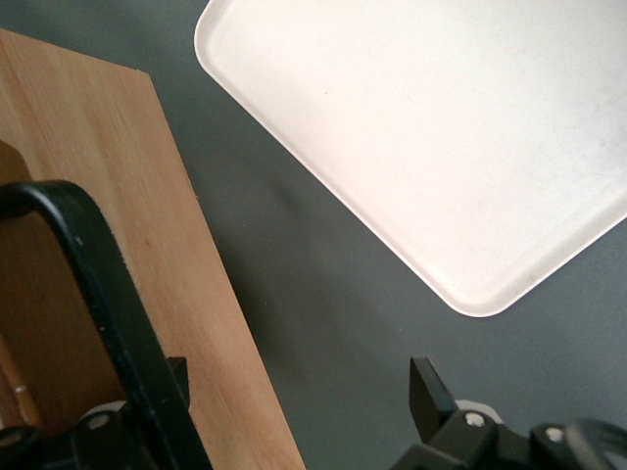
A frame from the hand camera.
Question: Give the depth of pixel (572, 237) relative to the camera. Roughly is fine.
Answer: The depth is 308 millimeters.

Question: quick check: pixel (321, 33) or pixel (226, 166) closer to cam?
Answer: That would be pixel (321, 33).

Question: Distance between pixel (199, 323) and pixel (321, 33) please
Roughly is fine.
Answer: It comes to 270 millimeters.

